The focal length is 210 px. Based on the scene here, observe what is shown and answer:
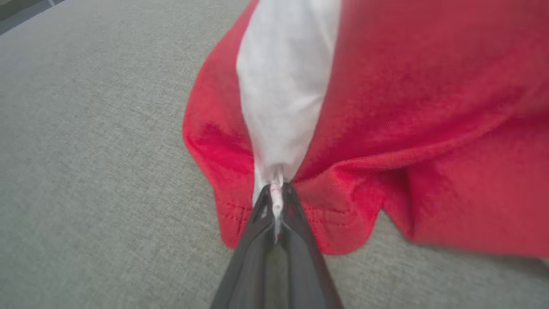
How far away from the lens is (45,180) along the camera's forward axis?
109 mm

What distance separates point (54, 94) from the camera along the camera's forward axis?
14.5 cm

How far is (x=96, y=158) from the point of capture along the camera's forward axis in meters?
0.108

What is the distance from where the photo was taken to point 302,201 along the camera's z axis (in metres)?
0.090

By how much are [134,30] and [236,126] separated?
16.4 centimetres

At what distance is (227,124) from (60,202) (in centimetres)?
9.4

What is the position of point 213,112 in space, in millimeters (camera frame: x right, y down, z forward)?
(-25, -25, 89)

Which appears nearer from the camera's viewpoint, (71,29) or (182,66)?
(182,66)

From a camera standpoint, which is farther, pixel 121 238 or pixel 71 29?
pixel 71 29

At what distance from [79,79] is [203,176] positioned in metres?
0.138

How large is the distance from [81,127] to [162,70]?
58 mm

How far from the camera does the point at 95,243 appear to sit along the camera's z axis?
0.288 feet

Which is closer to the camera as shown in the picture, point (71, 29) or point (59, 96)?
point (59, 96)

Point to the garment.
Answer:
(407, 112)

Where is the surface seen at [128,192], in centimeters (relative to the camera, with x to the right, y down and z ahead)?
(-6.5, 1.0, 9.4)

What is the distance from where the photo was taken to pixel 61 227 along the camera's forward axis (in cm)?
9.5

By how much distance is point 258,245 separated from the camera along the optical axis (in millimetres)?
65

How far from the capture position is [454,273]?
0.221ft
